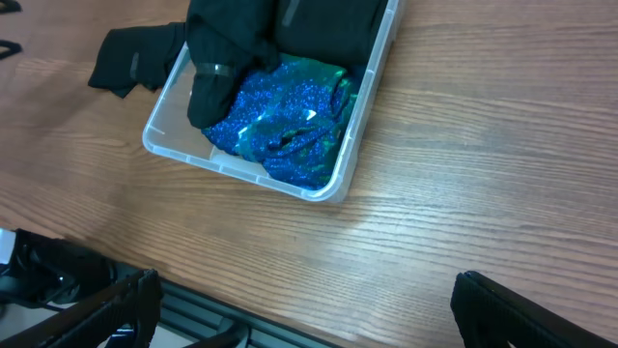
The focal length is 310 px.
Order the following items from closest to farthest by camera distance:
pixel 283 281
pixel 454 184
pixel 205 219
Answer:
pixel 454 184
pixel 283 281
pixel 205 219

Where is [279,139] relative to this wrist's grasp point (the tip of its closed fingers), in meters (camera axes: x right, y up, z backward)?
(-0.032, 0.074, -0.279)

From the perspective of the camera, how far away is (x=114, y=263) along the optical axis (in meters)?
0.511

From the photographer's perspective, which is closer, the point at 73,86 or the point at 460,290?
the point at 460,290

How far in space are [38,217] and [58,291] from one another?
0.277 m

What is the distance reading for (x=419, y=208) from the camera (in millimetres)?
416

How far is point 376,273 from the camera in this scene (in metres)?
0.409

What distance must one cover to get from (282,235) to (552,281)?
0.335 meters

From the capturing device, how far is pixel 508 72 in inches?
16.94

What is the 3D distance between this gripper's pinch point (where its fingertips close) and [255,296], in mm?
387

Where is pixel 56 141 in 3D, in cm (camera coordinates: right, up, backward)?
(-53.9, 6.7, -66.9)

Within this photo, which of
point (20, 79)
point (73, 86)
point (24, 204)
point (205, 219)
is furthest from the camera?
point (20, 79)

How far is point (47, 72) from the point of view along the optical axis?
29.42 inches

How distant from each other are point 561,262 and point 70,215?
30.89 inches

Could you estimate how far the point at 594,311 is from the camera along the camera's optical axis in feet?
1.098

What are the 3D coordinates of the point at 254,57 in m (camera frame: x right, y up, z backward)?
(-0.069, 0.153, -0.415)

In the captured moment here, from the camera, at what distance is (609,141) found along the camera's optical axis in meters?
0.373

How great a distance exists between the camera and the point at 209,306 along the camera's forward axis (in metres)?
0.461

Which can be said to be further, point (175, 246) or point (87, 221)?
point (87, 221)

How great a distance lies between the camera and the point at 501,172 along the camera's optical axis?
0.399m

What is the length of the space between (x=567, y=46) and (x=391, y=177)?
29.2 cm

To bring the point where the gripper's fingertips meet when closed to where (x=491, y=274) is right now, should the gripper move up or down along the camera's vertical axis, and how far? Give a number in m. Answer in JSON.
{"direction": "down", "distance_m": 0.086}

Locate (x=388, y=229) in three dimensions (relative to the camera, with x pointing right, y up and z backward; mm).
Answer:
(110, -76, -420)

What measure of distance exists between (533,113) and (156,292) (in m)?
0.479

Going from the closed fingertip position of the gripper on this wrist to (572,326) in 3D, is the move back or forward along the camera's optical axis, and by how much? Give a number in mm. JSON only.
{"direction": "back", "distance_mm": 34}

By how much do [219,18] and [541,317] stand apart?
1.442 feet

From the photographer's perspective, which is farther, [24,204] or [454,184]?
[24,204]
